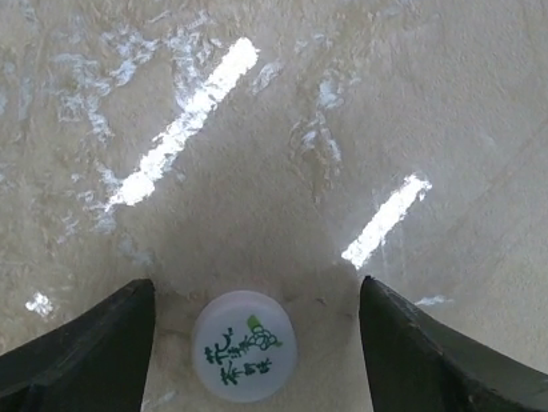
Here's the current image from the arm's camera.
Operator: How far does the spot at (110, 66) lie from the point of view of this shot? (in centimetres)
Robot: 14.7 centimetres
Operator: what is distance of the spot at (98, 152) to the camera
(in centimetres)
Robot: 14.8 centimetres
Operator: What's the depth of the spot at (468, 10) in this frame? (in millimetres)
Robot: 157 millimetres
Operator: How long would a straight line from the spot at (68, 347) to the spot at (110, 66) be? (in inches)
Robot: 3.3 inches
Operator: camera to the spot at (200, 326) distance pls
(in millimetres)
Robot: 145 millimetres
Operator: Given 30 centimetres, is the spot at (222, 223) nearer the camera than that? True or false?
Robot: true
